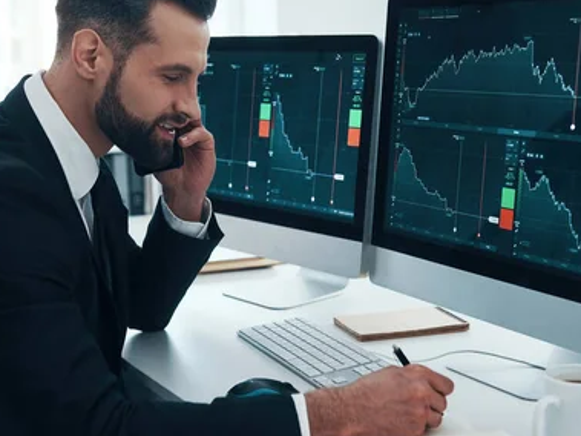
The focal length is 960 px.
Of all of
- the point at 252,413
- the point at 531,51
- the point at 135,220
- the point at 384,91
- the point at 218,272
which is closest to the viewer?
the point at 252,413

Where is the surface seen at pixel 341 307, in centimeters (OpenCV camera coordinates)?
(9, 16, 172)

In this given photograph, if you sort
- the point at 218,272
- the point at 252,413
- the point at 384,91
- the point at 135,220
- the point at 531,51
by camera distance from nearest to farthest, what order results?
1. the point at 252,413
2. the point at 531,51
3. the point at 384,91
4. the point at 218,272
5. the point at 135,220

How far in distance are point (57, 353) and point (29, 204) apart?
0.63ft

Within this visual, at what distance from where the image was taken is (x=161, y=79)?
131 centimetres

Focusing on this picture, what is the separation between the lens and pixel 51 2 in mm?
4601

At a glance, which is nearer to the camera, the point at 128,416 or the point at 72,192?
the point at 128,416

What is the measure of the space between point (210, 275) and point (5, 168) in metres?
0.92

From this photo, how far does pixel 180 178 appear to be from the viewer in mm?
1609

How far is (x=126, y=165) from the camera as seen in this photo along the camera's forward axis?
2.98 m

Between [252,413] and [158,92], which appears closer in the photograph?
[252,413]

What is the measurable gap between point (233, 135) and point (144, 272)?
361 mm

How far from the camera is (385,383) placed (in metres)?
1.07

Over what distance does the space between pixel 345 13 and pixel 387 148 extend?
343 cm

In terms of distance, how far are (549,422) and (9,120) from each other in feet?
2.55

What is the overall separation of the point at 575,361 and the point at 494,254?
195mm

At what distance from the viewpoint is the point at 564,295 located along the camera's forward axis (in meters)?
1.21

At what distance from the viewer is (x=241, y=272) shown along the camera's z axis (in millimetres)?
2034

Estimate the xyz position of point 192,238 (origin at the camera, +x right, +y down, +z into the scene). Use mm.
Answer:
(-164, 35, 1606)

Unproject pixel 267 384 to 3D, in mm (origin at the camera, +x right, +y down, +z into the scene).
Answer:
(-29, 206, 1195)

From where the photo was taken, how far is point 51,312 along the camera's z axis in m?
1.04

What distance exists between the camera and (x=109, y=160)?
3.09 m

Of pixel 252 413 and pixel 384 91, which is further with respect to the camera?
pixel 384 91
